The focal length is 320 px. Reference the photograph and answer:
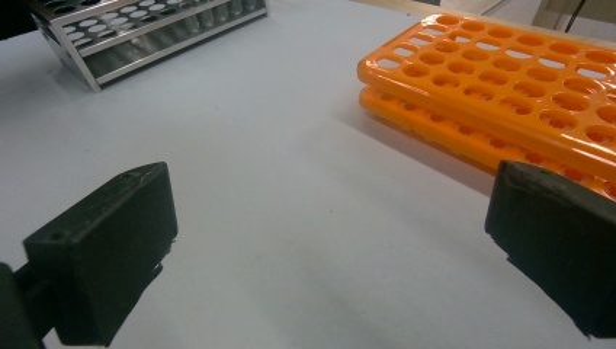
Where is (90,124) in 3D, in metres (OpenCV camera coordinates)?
(-0.199, -0.046, 0.287)

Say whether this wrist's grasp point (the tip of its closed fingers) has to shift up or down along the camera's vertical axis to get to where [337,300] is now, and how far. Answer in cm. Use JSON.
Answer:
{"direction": "down", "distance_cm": 5.9}

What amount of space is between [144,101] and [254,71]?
0.371 ft

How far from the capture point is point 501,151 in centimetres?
20.0

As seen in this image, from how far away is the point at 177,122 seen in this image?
28.0 cm

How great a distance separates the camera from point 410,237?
0.187 metres

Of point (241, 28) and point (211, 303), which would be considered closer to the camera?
point (211, 303)

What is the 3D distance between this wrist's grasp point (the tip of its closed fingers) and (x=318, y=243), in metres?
0.084

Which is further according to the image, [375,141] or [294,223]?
[375,141]

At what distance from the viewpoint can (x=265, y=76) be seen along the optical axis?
0.326 meters

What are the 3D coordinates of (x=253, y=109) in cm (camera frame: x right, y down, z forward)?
(-4.9, -5.8, 28.7)

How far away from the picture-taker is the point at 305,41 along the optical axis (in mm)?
375

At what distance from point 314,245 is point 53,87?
343mm

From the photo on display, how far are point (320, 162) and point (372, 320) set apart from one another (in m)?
0.116

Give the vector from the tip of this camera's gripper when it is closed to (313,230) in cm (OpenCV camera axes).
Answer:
(-0.5, 2.8, 8.3)

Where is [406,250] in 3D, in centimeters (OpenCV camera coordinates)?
(5.6, 4.4, 18.1)

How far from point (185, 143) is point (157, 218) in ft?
0.646

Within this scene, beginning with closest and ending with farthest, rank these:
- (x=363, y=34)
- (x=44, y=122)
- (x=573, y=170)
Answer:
(x=573, y=170)
(x=44, y=122)
(x=363, y=34)

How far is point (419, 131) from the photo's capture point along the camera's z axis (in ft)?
0.756

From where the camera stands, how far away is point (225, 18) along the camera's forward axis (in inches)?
15.62

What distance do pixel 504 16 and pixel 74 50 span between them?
2.426 metres

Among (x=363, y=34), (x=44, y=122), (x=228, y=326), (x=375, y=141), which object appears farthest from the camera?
(x=363, y=34)

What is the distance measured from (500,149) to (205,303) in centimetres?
20.0

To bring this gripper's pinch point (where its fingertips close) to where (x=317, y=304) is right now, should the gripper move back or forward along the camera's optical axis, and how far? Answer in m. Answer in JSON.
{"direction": "forward", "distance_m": 0.051}

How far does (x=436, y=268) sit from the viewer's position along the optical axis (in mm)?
172

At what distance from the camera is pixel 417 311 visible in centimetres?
15.7

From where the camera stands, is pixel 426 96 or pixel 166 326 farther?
pixel 426 96
